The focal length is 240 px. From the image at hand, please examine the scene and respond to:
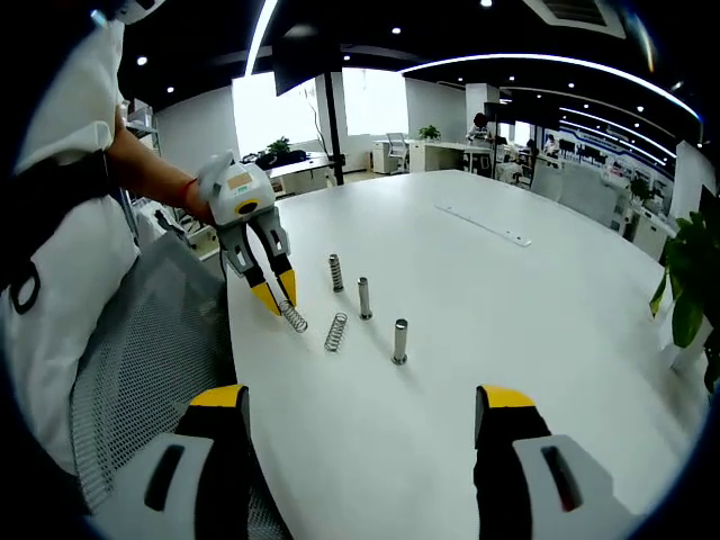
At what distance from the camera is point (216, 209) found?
0.687 feet

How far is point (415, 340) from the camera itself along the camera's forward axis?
27.1cm

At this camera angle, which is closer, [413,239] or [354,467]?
[354,467]

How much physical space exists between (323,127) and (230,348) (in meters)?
4.841

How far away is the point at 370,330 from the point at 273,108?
190.01 inches

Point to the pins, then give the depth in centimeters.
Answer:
[363,299], 29.0 centimeters

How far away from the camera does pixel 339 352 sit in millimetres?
264

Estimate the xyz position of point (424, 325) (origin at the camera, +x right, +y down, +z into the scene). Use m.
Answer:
(0.076, 0.059, 0.289)

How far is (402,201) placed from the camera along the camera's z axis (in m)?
0.693

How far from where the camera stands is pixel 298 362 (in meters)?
0.254

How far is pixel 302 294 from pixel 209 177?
220mm

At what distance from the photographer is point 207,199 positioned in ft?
0.683

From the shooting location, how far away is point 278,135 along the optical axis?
3.735 meters

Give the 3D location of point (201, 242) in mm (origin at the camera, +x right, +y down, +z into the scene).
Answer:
(-2213, -501, 2676)

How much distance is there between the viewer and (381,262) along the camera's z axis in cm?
41.6

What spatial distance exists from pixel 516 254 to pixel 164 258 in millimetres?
641
